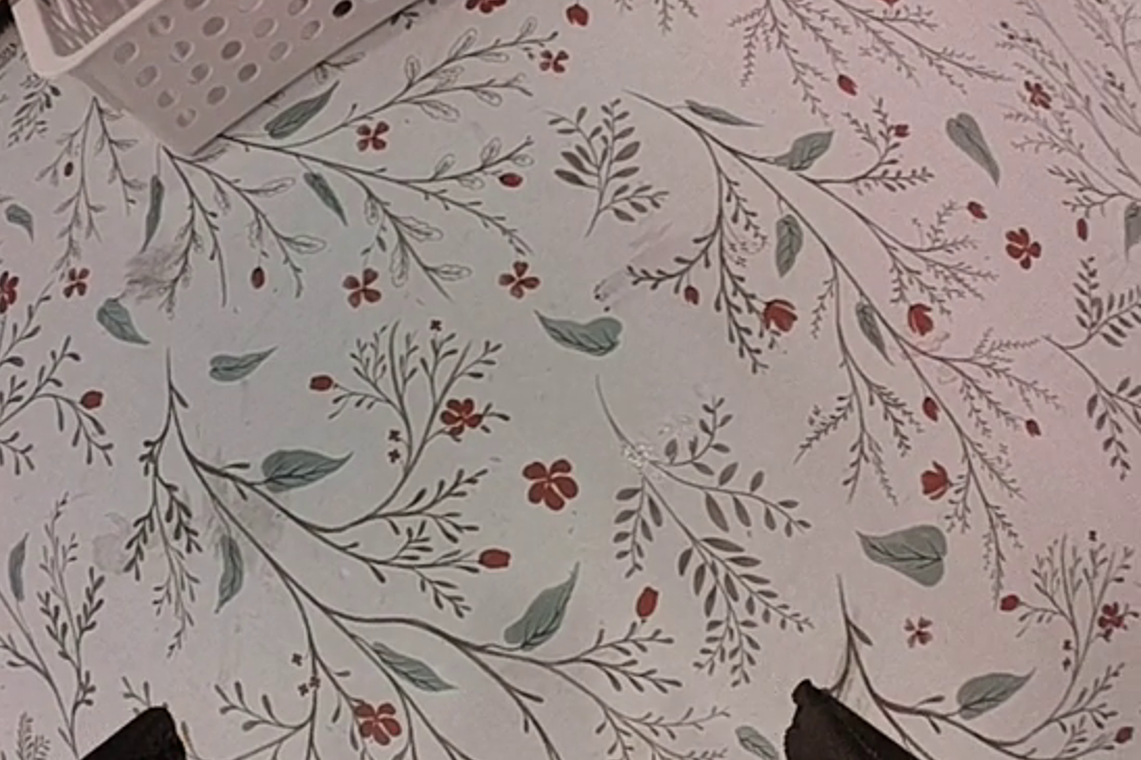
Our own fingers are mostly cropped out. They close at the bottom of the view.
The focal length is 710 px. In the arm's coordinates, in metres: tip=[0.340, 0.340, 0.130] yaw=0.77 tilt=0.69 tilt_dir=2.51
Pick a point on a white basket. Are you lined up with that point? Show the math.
White basket: at (186, 7)
Going straight down, the gripper lands at: (540, 648)
Offset right in the image ~ -0.105 m
Offset up in the image ~ 0.209 m
Image right, in the arm's axes = (cos(yaw), sin(yaw)) = (cos(0.77), sin(0.77)) = (0.718, 0.696)
Image up, in the arm's axes = (-sin(yaw), cos(yaw)) = (-0.696, 0.718)
Move = offset right * image right + offset up * image up = -0.105 * (0.718, 0.696) + 0.209 * (-0.696, 0.718) = (-0.221, 0.077) m
New position = tip + move = (0.340, 0.340) + (-0.221, 0.077) = (0.119, 0.417) m
Distance to move = sqrt((-0.221)**2 + 0.077**2) = 0.234 m
Lined up (within 0.02 m)? 0.234 >= 0.02, so no
